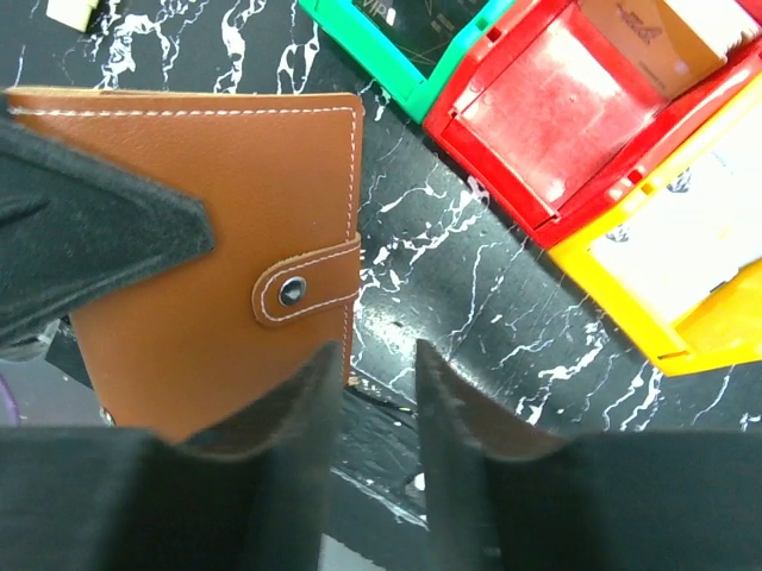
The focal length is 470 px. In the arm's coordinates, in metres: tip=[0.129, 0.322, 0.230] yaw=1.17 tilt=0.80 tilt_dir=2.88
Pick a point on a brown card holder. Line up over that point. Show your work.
Brown card holder: pixel (194, 342)
Going straight down, the gripper lands at: (420, 294)
Gap right in the picture ≈ -0.048 m
Gap up in the picture ≈ 0.007 m, ignoring height (the point only appears below the landing spot because of the viewpoint)
Picture right, in the arm's axes = (cos(yaw), sin(yaw)) = (cos(1.17), sin(1.17)) = (0.390, 0.921)
Picture up, in the arm's axes = (-sin(yaw), cos(yaw)) = (-0.921, 0.390)
Move = gap right · picture right + gap up · picture up = -0.048 · (0.390, 0.921) + 0.007 · (-0.921, 0.390) = (-0.025, -0.041) m
Goal = tip + move = (0.129, 0.322) + (-0.025, -0.041) = (0.104, 0.281) m
Distance to move = √((-0.025)² + (-0.041)²) = 0.048 m
Lined up before the move (within 0.02 m)? 0.048 ≥ 0.02, so no
